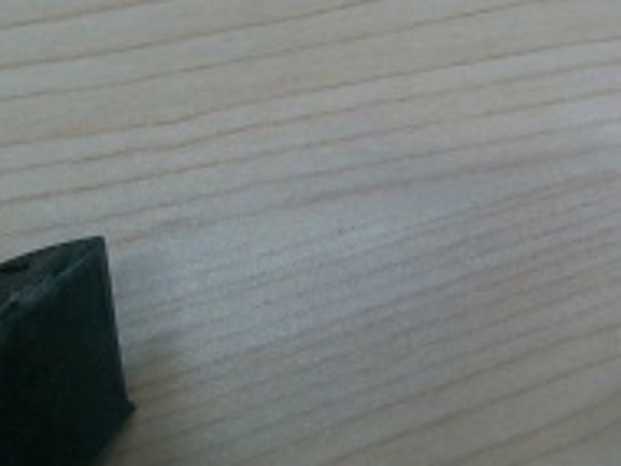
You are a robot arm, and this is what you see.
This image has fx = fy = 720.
Find the depth of the spot at pixel [399, 162].

114 mm

Along the viewing direction, how far away is the spot at pixel [41, 113]?

125 mm

closer one? the spot at pixel [70, 106] / the spot at pixel [507, 277]

the spot at pixel [507, 277]

how far away is the spot at pixel [70, 106] from the spot at pixel [507, 277]

77 mm

Let me know whether the spot at pixel [524, 234] is farther from the camera than 240 mm. (Y/N)

N

Camera distance of the spot at pixel [576, 385]?

96 mm

How far from the spot at pixel [524, 234] is the spot at pixel [399, 162]?

23 mm

